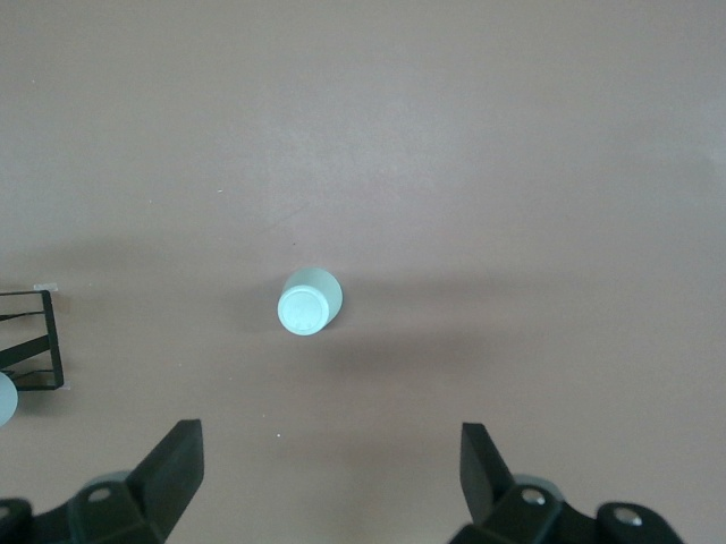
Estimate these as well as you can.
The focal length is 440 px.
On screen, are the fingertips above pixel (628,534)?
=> Yes.
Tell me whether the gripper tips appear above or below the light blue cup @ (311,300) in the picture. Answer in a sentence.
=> In the picture, the gripper tips are below the light blue cup @ (311,300).
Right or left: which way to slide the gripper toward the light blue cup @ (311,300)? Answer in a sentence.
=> I'm going with left.
